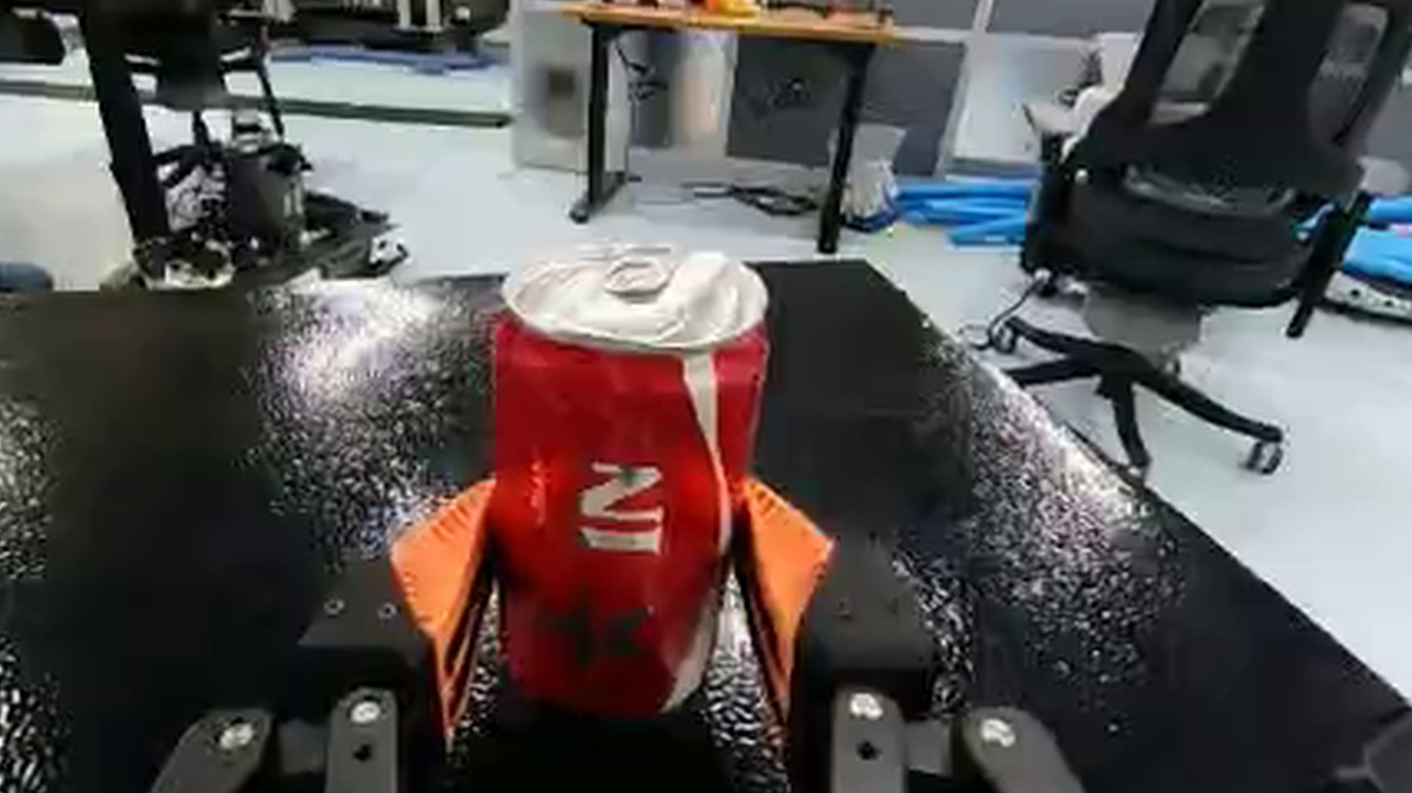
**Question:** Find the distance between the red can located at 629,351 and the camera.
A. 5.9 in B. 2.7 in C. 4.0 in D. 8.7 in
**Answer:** A

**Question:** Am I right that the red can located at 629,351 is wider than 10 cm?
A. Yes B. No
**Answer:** B

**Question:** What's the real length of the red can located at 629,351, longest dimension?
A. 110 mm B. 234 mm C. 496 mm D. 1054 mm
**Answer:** A

